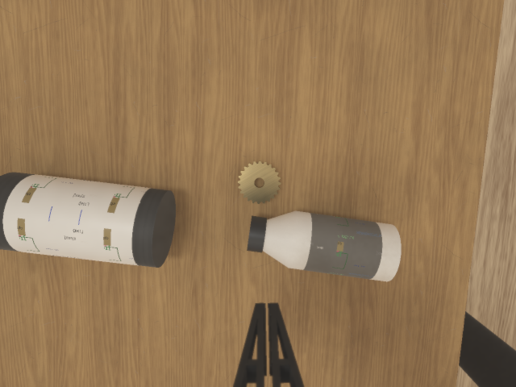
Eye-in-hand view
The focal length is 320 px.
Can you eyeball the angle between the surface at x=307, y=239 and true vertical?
73°
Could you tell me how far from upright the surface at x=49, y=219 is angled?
81°
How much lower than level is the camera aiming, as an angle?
82°
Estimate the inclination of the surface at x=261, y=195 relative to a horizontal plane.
0°
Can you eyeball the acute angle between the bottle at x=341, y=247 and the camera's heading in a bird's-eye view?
85°
